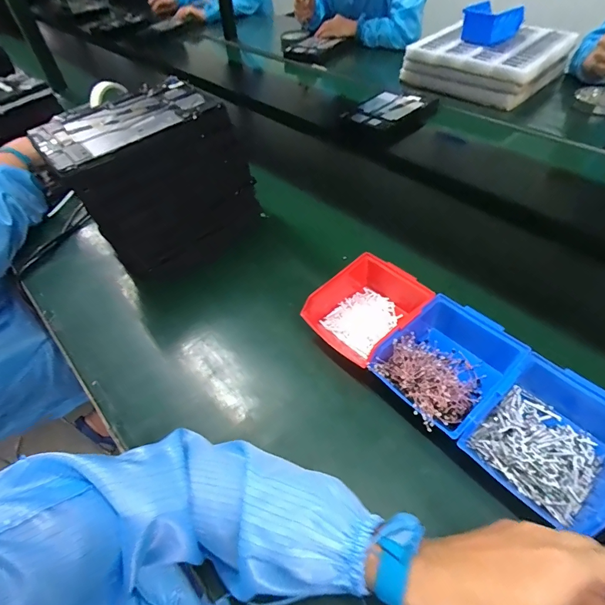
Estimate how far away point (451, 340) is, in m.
0.41
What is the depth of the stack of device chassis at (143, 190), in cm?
60.5
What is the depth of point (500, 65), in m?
0.99
